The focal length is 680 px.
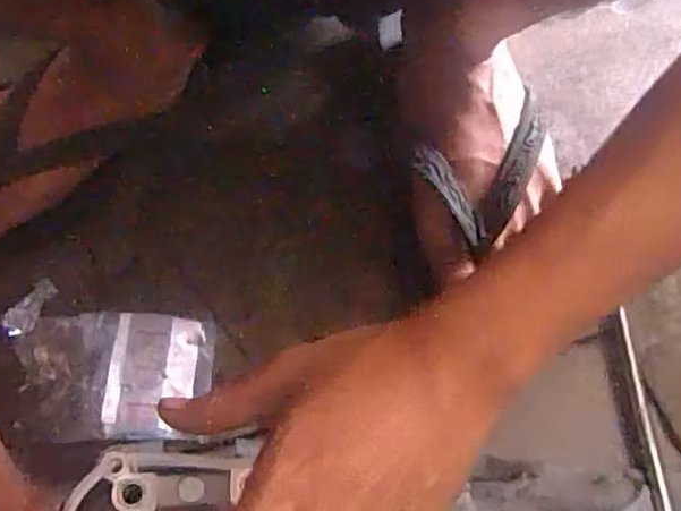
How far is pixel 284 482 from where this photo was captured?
23.8cm

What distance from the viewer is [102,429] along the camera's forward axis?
372 millimetres

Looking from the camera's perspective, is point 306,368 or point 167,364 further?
point 167,364

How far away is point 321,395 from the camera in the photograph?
10.01 inches

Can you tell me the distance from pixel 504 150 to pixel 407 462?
22.2cm

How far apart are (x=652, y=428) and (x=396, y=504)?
0.679 feet

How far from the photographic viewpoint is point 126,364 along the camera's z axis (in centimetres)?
38.6

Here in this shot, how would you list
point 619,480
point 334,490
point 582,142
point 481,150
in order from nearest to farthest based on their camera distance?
point 334,490
point 619,480
point 481,150
point 582,142

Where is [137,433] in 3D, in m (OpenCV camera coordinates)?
(-0.115, 0.101, 0.375)

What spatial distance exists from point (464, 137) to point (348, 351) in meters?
0.19

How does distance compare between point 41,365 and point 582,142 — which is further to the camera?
point 582,142

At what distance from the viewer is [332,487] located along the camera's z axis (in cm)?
24.1

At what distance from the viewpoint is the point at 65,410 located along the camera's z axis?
38.1cm

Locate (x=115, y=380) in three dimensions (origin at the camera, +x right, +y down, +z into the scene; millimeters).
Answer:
(-130, 72, 380)

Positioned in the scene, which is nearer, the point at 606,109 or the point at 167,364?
the point at 167,364

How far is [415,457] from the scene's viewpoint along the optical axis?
0.25m

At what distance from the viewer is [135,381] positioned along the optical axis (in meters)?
0.38

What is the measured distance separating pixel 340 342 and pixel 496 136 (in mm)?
200

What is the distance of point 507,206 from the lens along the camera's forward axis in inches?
15.89

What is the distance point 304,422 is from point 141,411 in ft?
0.55

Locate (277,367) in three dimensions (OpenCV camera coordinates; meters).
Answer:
(-0.026, 0.046, 0.277)

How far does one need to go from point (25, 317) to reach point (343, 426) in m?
0.24

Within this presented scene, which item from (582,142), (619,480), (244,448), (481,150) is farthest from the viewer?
(582,142)
